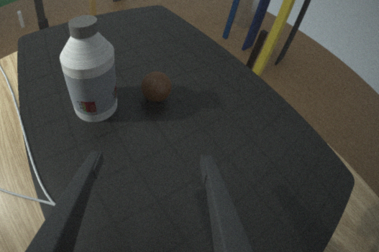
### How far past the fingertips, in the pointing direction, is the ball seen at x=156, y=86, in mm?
134

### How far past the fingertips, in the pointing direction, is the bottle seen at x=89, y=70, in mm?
76

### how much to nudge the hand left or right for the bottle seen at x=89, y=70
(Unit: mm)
left by 68

